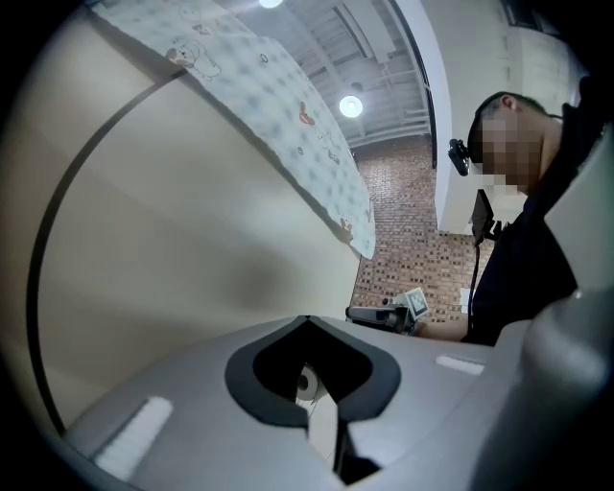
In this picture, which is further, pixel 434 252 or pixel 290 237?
pixel 434 252

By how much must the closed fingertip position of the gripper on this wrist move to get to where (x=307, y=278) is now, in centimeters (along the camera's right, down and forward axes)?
(-0.4, 4.3, 31.2)

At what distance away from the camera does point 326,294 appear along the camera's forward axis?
1.699 ft

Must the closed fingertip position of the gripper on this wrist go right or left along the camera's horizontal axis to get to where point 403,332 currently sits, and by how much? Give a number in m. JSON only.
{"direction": "right", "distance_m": 0.204}

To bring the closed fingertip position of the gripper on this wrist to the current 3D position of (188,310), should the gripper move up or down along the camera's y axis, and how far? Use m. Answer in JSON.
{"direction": "down", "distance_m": 0.051}

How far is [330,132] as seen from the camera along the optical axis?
18.20 inches

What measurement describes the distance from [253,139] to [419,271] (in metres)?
2.763

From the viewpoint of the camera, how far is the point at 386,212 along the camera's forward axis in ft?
8.801

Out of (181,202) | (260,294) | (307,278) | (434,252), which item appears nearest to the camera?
(181,202)

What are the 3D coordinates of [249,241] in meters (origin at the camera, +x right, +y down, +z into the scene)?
(-0.110, -0.010, 0.273)

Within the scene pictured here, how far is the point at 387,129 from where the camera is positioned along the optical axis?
3.033 m

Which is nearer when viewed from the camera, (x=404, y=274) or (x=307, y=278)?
(x=307, y=278)

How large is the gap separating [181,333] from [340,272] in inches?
21.53

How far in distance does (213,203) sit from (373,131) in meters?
4.811

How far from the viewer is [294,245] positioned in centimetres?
36.7

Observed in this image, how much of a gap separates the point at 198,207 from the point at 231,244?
85mm

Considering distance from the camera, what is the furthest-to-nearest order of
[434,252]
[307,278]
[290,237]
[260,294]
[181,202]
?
[434,252] → [307,278] → [290,237] → [260,294] → [181,202]

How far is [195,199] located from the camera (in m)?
0.192

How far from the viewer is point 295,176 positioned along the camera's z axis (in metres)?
0.339

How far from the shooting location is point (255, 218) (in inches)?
10.96

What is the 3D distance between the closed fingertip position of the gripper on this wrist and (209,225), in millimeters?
215

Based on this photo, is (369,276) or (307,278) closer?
(307,278)

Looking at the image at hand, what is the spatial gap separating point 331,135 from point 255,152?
369mm

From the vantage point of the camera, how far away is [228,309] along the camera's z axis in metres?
0.241

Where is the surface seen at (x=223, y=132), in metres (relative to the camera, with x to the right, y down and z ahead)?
(-0.154, -0.211, 0.206)

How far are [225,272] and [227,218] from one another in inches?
3.86

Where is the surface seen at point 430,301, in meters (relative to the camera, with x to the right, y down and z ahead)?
(1.939, 0.868, 1.775)
